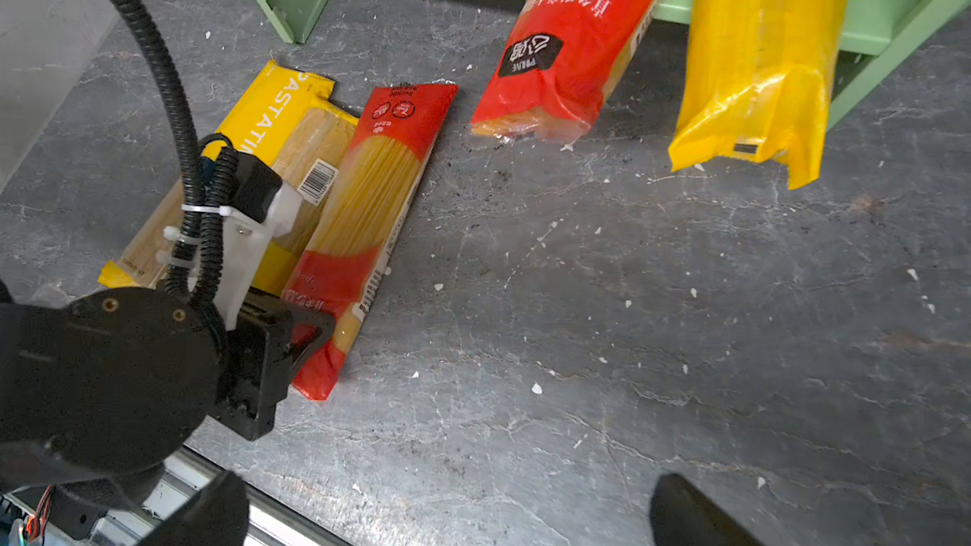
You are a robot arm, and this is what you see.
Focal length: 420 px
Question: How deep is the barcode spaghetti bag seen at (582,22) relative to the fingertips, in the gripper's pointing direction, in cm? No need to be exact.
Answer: 19 cm

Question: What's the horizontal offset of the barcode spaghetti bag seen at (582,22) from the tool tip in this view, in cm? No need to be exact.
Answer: right: 7 cm

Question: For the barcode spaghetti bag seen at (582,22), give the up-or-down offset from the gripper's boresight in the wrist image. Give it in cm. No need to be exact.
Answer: up: 9 cm

